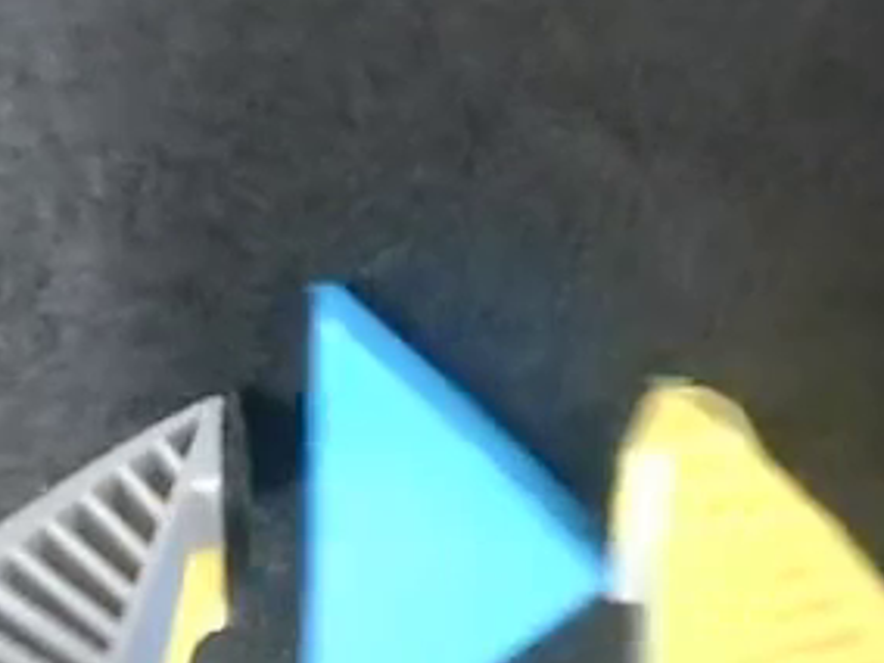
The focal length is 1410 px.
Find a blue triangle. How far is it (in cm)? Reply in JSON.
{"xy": [409, 536], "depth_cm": 10.8}
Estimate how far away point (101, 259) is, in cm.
9.7
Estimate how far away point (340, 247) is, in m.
0.096
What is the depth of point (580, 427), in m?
0.104
